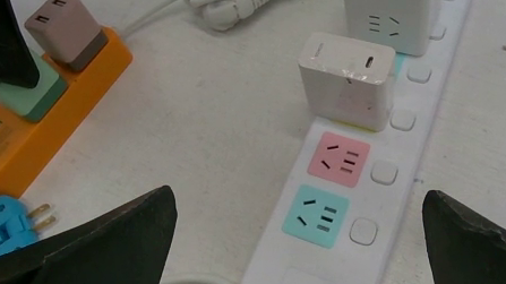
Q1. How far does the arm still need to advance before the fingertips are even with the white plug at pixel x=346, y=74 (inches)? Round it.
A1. Counting only the direction the gripper points, the white plug at pixel x=346, y=74 is ahead of the jaw tips by 5 inches.

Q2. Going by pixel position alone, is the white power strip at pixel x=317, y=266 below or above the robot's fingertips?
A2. In the frame, the white power strip at pixel x=317, y=266 is below the robot's fingertips.

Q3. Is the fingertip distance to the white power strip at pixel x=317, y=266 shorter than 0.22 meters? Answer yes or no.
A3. yes

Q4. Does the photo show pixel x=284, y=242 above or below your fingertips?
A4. In the photo, pixel x=284, y=242 is below the fingertips.

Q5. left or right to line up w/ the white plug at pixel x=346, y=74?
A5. For alignment with the white plug at pixel x=346, y=74, the direction of travel is right.

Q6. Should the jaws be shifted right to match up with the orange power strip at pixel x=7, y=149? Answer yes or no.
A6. no

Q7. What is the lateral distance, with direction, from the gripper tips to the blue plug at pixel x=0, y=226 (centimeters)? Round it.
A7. To be in line with the blue plug at pixel x=0, y=226, the fingertips should slide 22 centimeters left.

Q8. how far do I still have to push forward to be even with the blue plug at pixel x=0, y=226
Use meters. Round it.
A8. The blue plug at pixel x=0, y=226 lies ahead of the gripper tips, along the gripper axis, by 0.07 meters.

